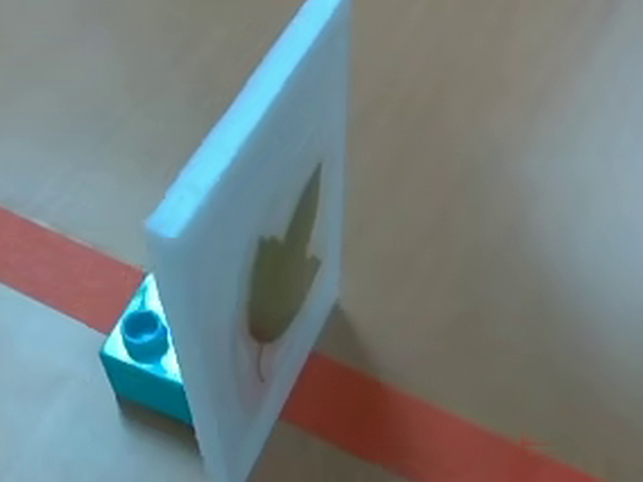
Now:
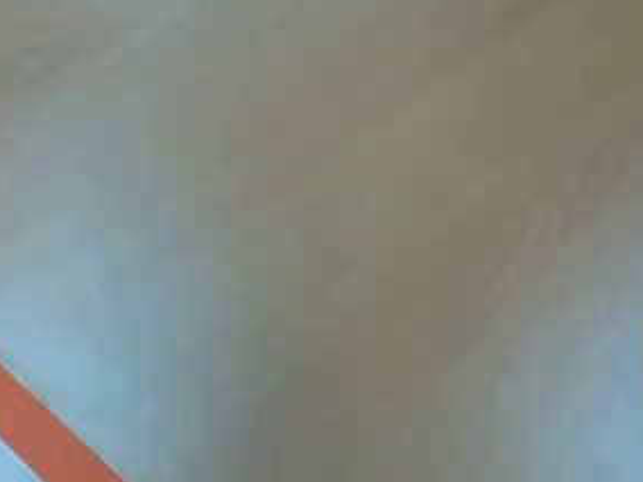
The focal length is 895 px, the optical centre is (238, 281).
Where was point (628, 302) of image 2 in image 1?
out of view
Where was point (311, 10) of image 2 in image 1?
out of view
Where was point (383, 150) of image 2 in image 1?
out of view
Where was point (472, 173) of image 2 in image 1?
out of view
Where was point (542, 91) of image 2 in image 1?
out of view
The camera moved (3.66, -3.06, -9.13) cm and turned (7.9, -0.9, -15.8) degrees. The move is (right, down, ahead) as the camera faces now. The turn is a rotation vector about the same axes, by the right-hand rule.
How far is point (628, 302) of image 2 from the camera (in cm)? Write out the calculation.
In image 1: out of view, so can't triangulate
Depth ≈ 38.4 cm
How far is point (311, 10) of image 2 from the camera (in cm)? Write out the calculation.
In image 1: out of view, so can't triangulate
Depth ≈ 48.2 cm
